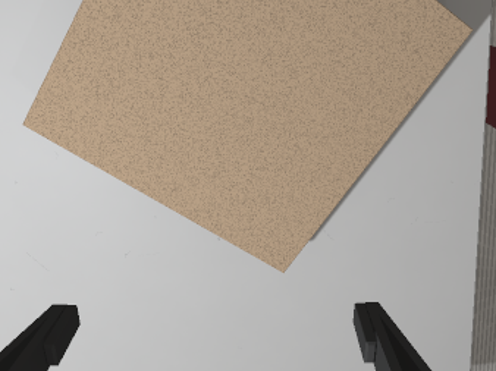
Robot, how far up or down in your own frame do you need to shift to line up with the box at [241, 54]? Tell me briefly. About 24 mm up.
Check the distance from my fingertips to the point at [82, 5]. Answer in a sentence. The point at [82, 5] is 288 mm away.
how much do we shift the wrist sideways to center the fingers on the point at [115, 267]
Tell me briefly. 128 mm left to line up with the point at [115, 267].
how far forward must the claw go to be level with the box
Tell me briefly. 263 mm more.
Distance the end effector must still advance to come level with the point at [115, 267]? Tell me briefly. Approximately 315 mm.
